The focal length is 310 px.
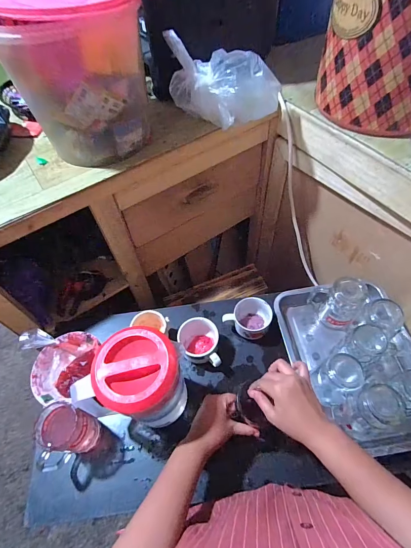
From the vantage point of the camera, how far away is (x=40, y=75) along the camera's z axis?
1.606ft

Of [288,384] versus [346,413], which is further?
[346,413]

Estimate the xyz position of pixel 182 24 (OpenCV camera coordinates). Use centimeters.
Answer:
(-4.6, -51.1, 62.5)

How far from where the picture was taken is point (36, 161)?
64.1 cm

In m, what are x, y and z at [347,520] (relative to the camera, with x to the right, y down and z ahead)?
(0.139, 0.240, 0.298)

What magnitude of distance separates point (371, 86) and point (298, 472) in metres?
0.71

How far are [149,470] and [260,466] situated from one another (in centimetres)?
20.9

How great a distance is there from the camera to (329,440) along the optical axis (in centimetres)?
41.6

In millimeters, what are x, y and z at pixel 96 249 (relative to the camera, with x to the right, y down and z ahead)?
(-316, -71, 890)

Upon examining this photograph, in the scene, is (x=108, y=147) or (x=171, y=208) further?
(x=171, y=208)

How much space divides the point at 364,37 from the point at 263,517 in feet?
2.33

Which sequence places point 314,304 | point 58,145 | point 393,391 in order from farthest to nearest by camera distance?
point 314,304
point 58,145
point 393,391

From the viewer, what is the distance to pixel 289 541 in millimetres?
271

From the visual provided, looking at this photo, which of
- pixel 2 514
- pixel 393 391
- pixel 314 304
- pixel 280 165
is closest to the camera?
pixel 393 391

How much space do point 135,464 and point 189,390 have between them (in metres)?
0.17

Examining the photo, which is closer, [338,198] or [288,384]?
[288,384]

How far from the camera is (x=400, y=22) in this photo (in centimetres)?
47.3

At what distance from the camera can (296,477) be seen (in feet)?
1.80

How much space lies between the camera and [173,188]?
718mm

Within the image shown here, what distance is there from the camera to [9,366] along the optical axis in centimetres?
155.1

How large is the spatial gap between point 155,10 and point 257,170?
0.42 m

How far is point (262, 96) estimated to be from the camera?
642mm

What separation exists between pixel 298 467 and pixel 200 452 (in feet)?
0.68
